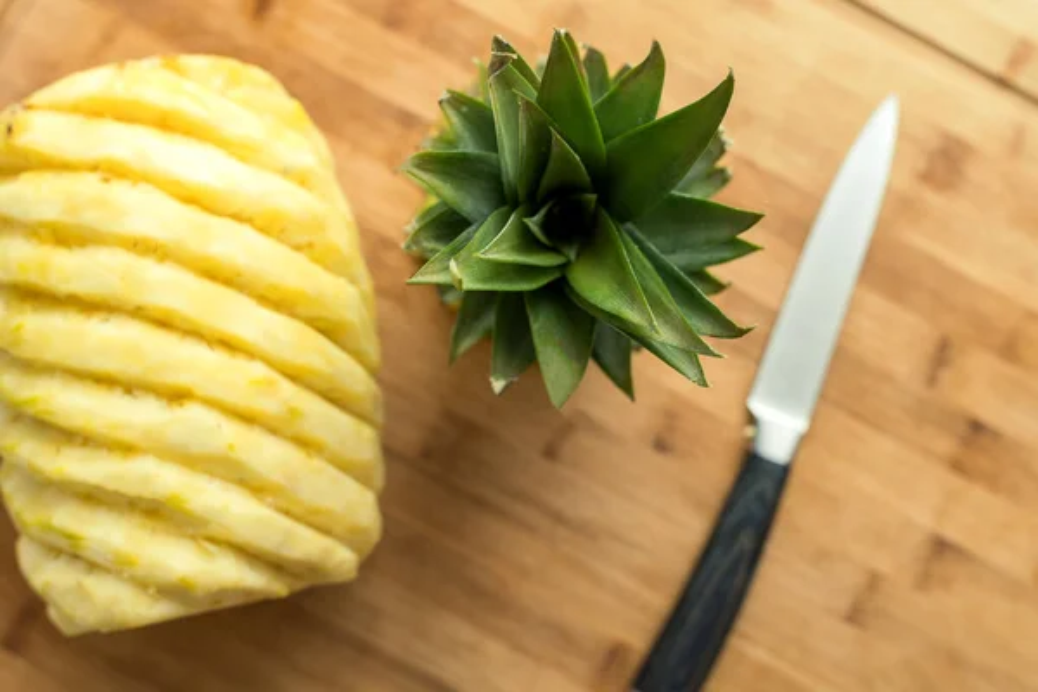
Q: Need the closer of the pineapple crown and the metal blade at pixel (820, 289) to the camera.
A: the pineapple crown
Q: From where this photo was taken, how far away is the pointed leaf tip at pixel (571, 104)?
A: 35.8 cm
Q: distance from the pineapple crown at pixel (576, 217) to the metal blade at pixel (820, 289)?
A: 13.4 cm
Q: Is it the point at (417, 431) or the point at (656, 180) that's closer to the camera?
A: the point at (656, 180)
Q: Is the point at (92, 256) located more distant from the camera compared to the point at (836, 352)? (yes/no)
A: no
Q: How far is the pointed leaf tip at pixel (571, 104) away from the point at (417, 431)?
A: 16.1 cm
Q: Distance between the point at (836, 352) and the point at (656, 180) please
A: 15.3 cm
